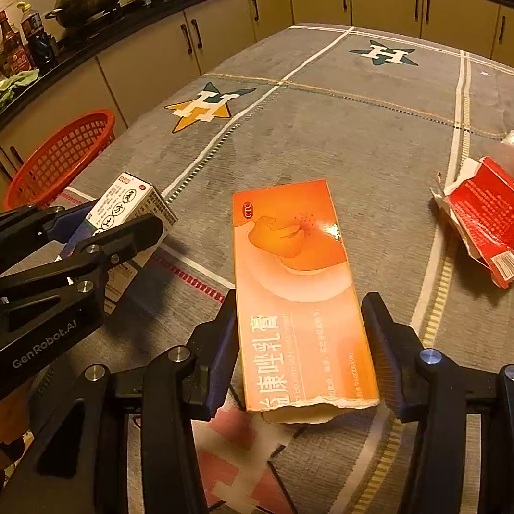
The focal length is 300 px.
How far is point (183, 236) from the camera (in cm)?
19.6
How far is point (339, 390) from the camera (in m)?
0.09
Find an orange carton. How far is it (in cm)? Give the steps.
Location: (298, 288)
Edges: (236, 313), (357, 296)
Apparent size = sqrt((357 - 236)^2 + (313 - 296)^2) = 122 px
Physical size: about 4.5 cm
Depth = focal length * physical size / apparent size = 300 * 4.5 / 122 = 11.1 cm
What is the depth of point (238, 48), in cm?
116.3
